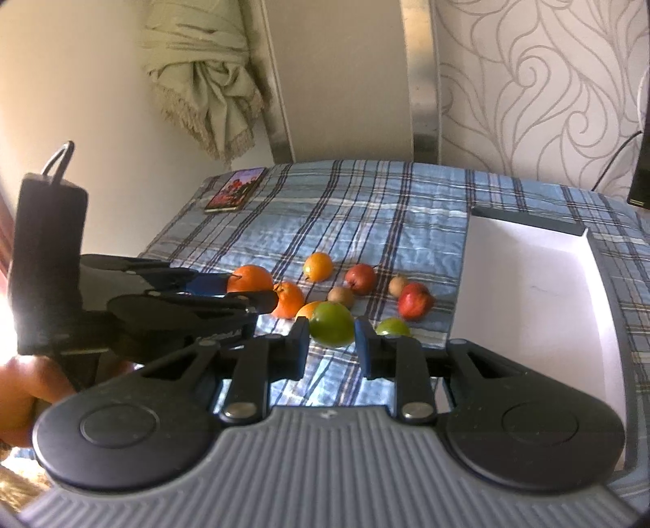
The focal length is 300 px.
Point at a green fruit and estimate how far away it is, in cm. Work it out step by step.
Pixel: (331, 329)
Endpoints: (332, 302), (332, 347)
Span in the image = 347 − 302 = 45 px
Physical span ≈ 2.3 cm
Distance from the camera = focal length × physical span ÷ span in the image = 300 × 2.3 ÷ 45 = 15.3 cm
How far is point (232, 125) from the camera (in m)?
0.587
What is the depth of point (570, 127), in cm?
43.6
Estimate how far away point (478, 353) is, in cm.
7.7
